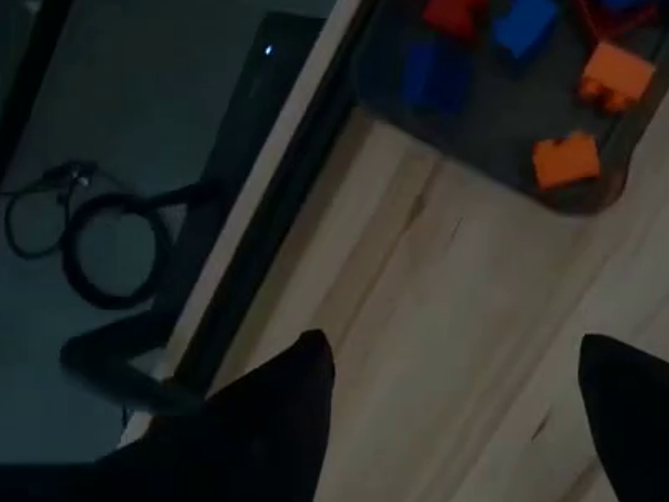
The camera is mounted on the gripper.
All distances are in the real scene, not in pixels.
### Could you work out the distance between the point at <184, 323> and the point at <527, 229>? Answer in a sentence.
The real-world distance between the point at <184, 323> and the point at <527, 229> is approximately 231 mm.

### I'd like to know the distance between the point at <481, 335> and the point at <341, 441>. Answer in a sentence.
The 3D distance between the point at <481, 335> and the point at <341, 441> comes to 119 mm.

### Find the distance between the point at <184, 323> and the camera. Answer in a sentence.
The depth at the point at <184, 323> is 374 mm.

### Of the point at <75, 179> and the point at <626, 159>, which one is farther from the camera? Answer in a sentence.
In terms of distance to the camera, between the point at <626, 159> and the point at <75, 179> the larger belongs to the point at <75, 179>.

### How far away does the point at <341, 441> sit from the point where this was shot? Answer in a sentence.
Seen from the camera, the point at <341, 441> lies at a depth of 357 mm.

